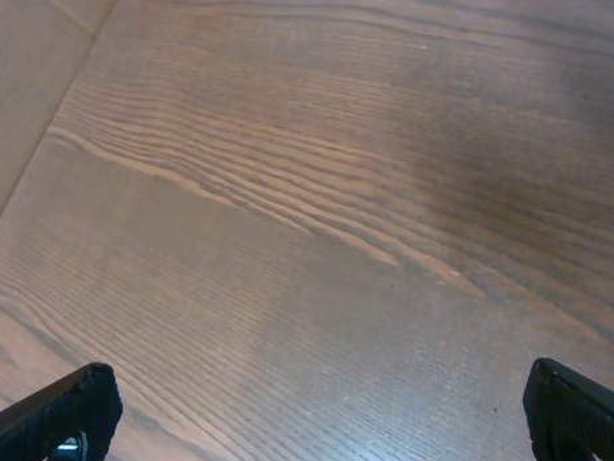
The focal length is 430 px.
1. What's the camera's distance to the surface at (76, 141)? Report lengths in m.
0.484 m
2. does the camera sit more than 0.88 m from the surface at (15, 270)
nope
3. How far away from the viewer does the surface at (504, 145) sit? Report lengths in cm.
31.0 cm
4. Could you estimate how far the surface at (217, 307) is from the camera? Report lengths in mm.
360 mm
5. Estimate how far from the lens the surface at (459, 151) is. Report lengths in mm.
321 mm
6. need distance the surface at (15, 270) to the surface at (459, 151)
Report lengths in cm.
46.4 cm
